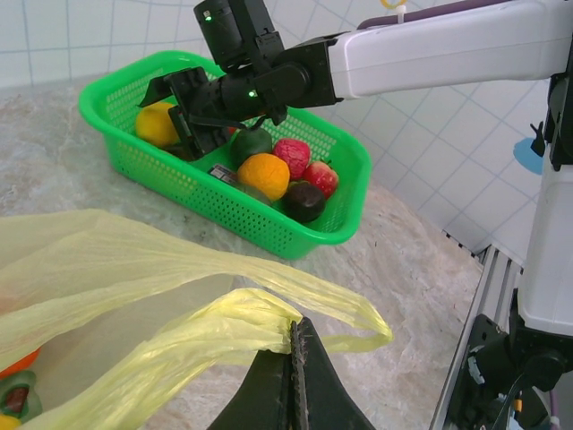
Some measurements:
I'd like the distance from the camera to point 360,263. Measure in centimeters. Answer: around 53.6 cm
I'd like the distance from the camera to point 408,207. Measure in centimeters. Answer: around 69.1 cm
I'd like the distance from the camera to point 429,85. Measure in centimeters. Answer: around 29.7 cm
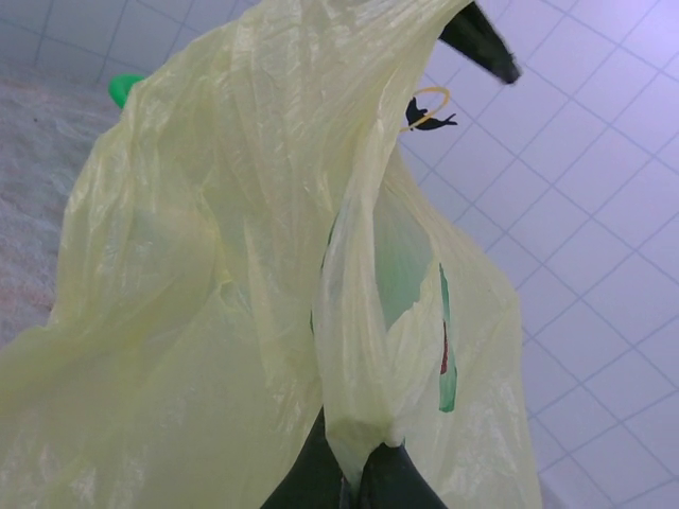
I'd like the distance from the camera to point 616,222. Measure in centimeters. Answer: around 50.3 cm
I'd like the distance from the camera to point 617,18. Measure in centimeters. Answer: around 49.6 cm
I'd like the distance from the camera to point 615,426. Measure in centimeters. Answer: around 50.9 cm
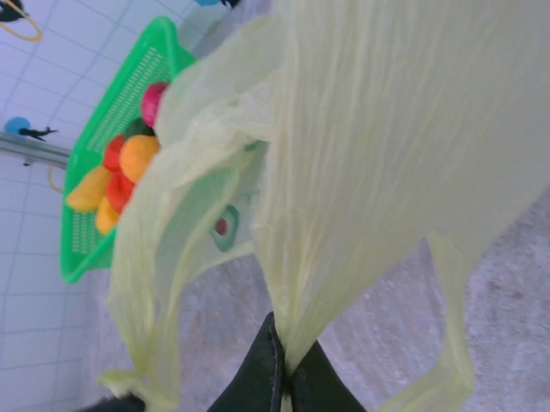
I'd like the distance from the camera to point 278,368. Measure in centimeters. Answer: around 6.5 cm
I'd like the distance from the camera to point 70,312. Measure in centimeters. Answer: around 71.7 cm
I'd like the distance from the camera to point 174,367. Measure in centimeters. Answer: around 22.7 cm
